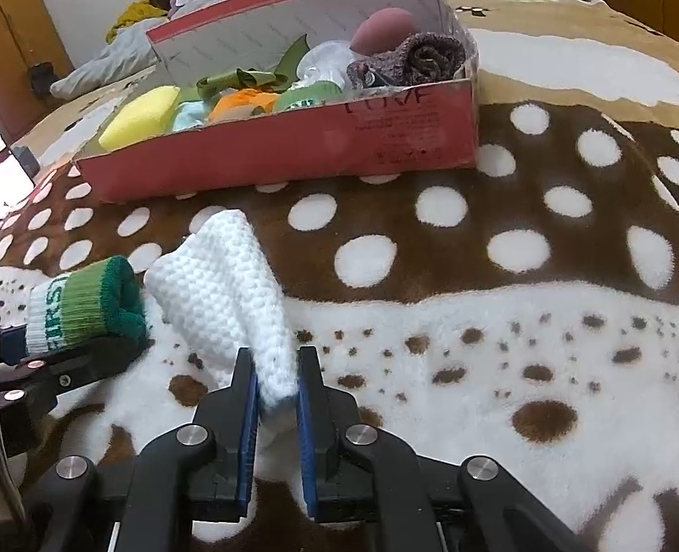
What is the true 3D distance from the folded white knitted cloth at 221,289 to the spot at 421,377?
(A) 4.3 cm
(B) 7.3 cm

B

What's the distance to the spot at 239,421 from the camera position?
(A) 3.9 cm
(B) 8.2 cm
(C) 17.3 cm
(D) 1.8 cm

B

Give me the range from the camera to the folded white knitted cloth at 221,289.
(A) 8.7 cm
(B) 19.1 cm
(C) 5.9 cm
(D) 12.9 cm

D

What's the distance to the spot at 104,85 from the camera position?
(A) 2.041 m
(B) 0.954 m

B

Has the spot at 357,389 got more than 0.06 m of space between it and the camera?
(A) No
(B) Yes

B

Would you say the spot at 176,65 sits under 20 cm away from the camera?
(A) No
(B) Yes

A

